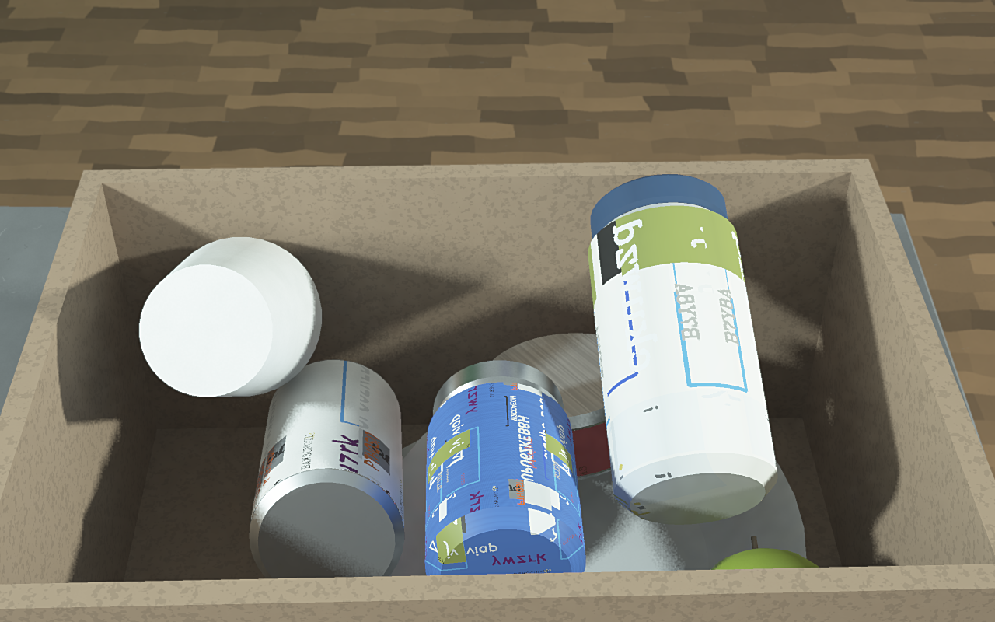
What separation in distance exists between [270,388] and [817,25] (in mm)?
2478

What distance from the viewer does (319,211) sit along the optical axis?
68.4 centimetres

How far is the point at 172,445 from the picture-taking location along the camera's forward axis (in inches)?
30.30

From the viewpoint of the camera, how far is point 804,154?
2.577 meters

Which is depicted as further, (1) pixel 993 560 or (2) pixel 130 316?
(2) pixel 130 316

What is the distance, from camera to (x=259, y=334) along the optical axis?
580 millimetres

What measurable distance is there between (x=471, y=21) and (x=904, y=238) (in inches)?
83.82

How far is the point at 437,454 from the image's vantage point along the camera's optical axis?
576mm

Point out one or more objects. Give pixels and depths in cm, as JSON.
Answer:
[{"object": "cup", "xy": [232, 319], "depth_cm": 58.0}]

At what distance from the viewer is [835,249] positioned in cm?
70.8

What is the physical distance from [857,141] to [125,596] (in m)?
2.304

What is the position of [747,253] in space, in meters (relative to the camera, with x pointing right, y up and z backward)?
(0.126, 0.029, -0.708)

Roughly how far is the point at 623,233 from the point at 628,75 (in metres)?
2.226

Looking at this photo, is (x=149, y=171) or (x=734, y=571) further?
(x=149, y=171)

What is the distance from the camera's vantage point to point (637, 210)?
61.3 cm

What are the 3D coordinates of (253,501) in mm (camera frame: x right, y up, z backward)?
(-128, -100, -739)

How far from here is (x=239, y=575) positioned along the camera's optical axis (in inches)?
27.63

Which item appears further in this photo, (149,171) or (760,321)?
(760,321)
